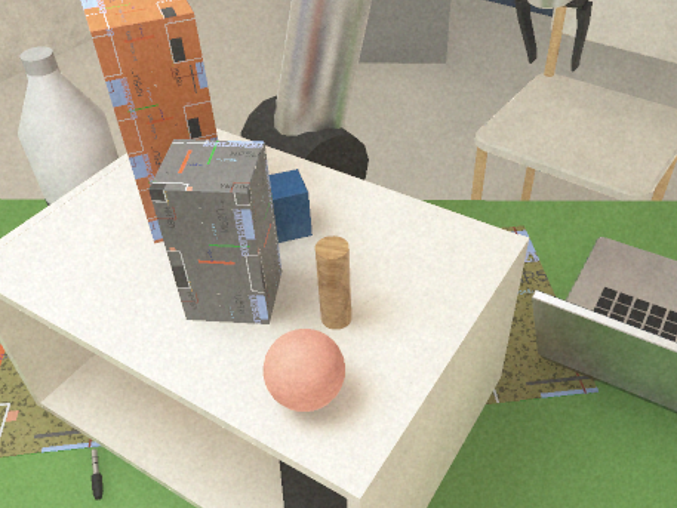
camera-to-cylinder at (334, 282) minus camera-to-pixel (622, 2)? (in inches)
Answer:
-46.3
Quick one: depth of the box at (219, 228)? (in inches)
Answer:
18.7
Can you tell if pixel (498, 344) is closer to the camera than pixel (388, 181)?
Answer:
Yes
